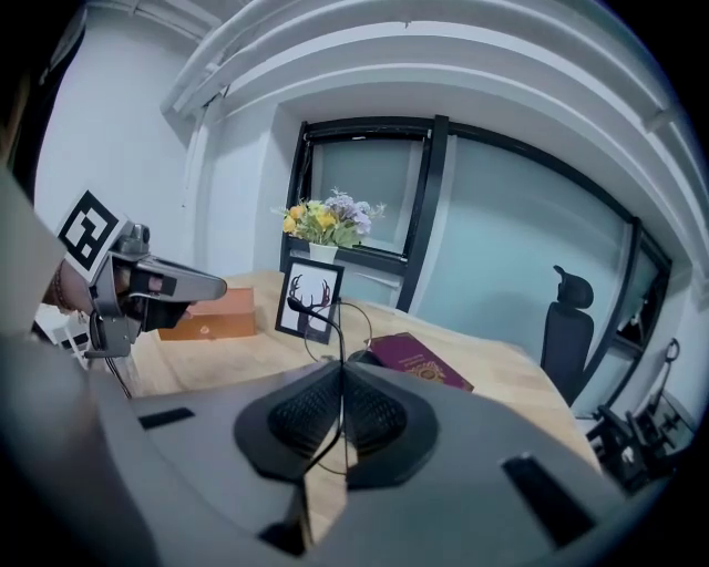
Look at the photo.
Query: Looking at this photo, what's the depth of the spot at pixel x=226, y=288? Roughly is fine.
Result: 7 inches
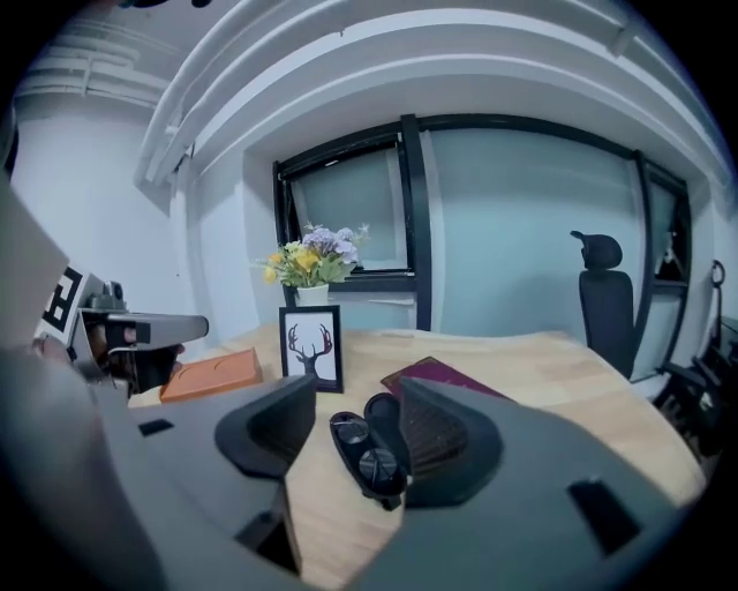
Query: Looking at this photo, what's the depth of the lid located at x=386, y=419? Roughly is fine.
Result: 10 inches
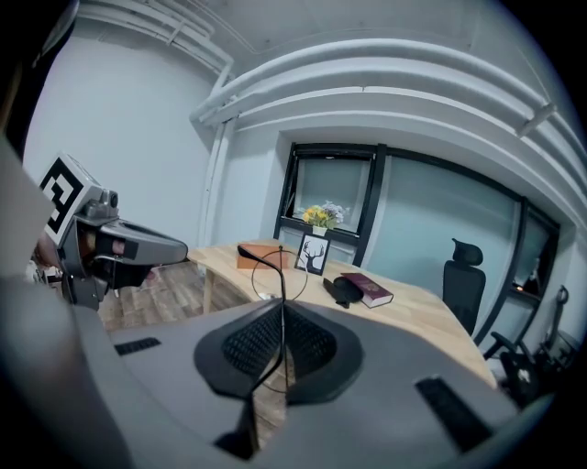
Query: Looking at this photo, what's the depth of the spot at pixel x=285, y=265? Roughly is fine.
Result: 27 inches
